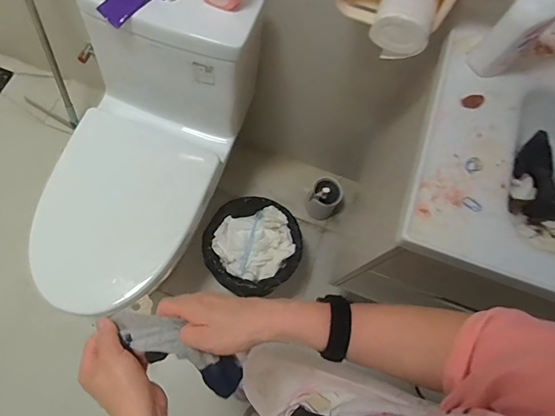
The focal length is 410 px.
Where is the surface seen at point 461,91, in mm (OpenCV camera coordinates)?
(292, -188, 707)

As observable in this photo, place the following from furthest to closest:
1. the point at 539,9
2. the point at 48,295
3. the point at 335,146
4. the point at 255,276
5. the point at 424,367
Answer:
the point at 335,146 → the point at 255,276 → the point at 48,295 → the point at 539,9 → the point at 424,367

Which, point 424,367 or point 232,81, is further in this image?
point 232,81

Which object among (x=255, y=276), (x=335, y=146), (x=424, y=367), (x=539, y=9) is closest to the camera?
(x=424, y=367)

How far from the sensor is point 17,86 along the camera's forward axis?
151.0 centimetres

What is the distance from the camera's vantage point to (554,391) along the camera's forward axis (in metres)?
0.29

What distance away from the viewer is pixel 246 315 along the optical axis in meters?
0.42

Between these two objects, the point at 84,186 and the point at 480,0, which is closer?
the point at 480,0

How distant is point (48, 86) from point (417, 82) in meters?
1.32

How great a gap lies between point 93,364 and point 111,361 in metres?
0.03

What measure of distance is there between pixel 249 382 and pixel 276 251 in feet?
1.41

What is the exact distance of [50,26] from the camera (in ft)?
3.94

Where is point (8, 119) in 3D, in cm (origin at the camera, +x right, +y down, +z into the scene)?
(-102.2, -33.4, 146.0)

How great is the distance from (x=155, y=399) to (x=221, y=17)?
2.310ft

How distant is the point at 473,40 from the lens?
727 mm

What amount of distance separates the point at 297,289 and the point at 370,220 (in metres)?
0.36

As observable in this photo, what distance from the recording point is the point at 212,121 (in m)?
1.01

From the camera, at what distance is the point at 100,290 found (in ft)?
2.99

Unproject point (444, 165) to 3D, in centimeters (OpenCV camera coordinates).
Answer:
(24.8, -6.4, 66.3)

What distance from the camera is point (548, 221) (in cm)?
75.8

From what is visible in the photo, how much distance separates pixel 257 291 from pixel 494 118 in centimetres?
68.2

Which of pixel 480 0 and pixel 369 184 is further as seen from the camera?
pixel 369 184

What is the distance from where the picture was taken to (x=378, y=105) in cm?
118.1
